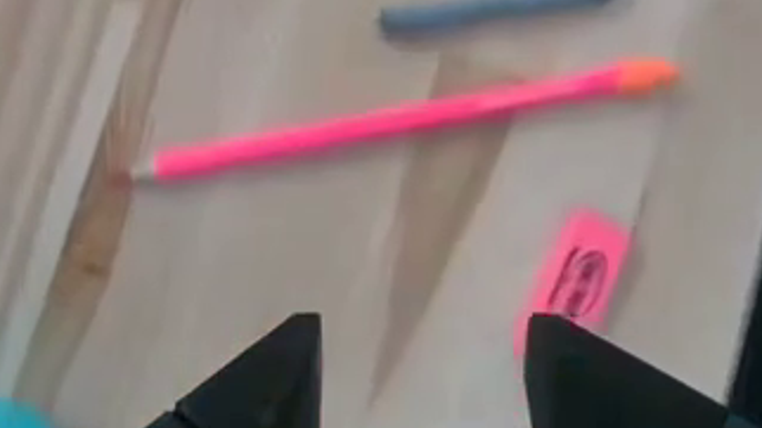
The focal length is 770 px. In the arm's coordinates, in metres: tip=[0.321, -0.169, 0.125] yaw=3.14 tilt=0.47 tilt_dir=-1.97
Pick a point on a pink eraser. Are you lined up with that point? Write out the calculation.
Pink eraser: pixel (580, 270)
Where the gripper would land: (318, 313)
Offset right in the picture ≈ 0.086 m
Offset up in the picture ≈ 0.013 m
Picture right, in the arm's axes = (cos(yaw), sin(yaw)) = (cos(3.14), sin(3.14)) = (-1.000, 0.002)
Picture up, in the arm's axes = (-sin(yaw), cos(yaw)) = (-0.002, -1.000)
Move = offset right · picture right + offset up · picture up = 0.086 · (-1.000, 0.002) + 0.013 · (-0.002, -1.000) = (-0.086, -0.013) m
New position = tip + move = (0.321, -0.169) + (-0.086, -0.013) = (0.235, -0.182) m
Distance to move = √((-0.086)² + (-0.013)²) = 0.087 m
Lined up (within 0.02 m)? 0.087 ≥ 0.02, so no
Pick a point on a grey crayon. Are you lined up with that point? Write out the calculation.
Grey crayon: pixel (422, 20)
Where the gripper would land: (318, 313)
Offset right in the picture ≈ 0.033 m
Offset up in the picture ≈ 0.095 m
Picture right, in the arm's axes = (cos(yaw), sin(yaw)) = (cos(3.14), sin(3.14)) = (-1.000, 0.002)
Picture up, in the arm's axes = (-sin(yaw), cos(yaw)) = (-0.002, -1.000)
Move = offset right · picture right + offset up · picture up = 0.033 · (-1.000, 0.002) + 0.095 · (-0.002, -1.000) = (-0.033, -0.095) m
New position = tip + move = (0.321, -0.169) + (-0.033, -0.095) = (0.288, -0.264) m
Distance to move = √((-0.033)² + (-0.095)²) = 0.101 m
Lined up (within 0.02 m)? 0.101 ≥ 0.02, so no
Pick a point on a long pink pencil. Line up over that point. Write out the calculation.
Long pink pencil: pixel (637, 74)
Where the gripper would land: (318, 313)
Offset right in the picture ≈ 0.108 m
Offset up in the picture ≈ 0.080 m
Picture right, in the arm's axes = (cos(yaw), sin(yaw)) = (cos(3.14), sin(3.14)) = (-1.000, 0.002)
Picture up, in the arm's axes = (-sin(yaw), cos(yaw)) = (-0.002, -1.000)
Move = offset right · picture right + offset up · picture up = 0.108 · (-1.000, 0.002) + 0.080 · (-0.002, -1.000) = (-0.108, -0.080) m
New position = tip + move = (0.321, -0.169) + (-0.108, -0.080) = (0.213, -0.249) m
Distance to move = √((-0.108)² + (-0.080)²) = 0.134 m
Lined up to begin with (within 0.02 m)? 0.134 ≥ 0.02, so no
